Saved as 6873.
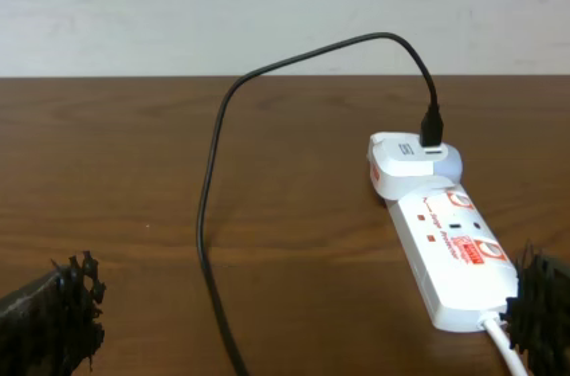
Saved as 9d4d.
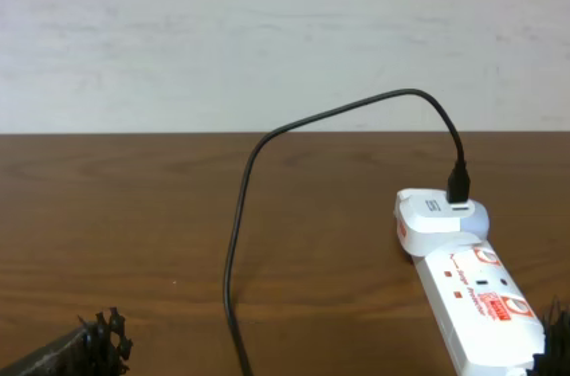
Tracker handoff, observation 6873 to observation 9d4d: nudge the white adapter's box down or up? Down
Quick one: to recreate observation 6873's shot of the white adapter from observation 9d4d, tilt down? Yes
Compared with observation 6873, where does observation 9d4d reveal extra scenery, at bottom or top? Top
